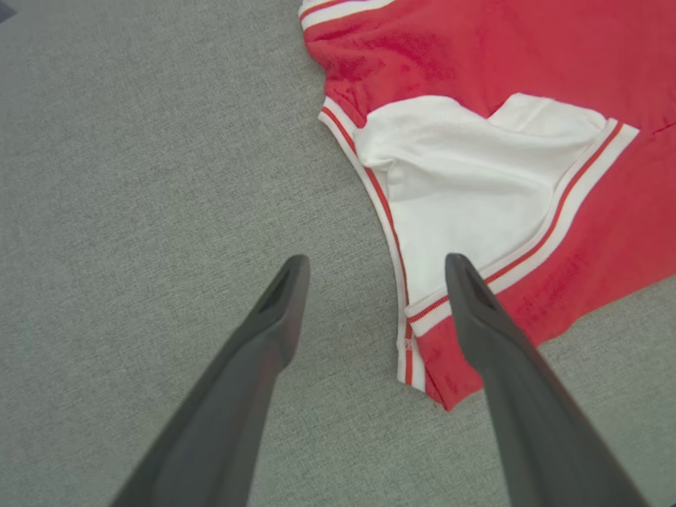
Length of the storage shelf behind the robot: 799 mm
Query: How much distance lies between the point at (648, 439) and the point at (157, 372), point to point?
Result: approximately 29.8cm
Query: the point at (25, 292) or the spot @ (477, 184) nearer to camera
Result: the spot @ (477, 184)
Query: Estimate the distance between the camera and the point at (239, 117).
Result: approximately 20.9cm
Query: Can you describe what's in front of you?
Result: A red and white piece of fabric, which looks like a garment, lies crumpled and partly folded on a grey surface. It runs out of view at the upper right, and my dark gripper fingers reach in from the bottom.
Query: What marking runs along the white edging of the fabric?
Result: A thin red stripe runs along the white edging.
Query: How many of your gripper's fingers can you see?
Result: Two fingers
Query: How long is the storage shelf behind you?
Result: The storage shelf behind me is 799 mm long.
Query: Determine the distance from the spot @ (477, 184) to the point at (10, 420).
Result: approximately 31.4cm
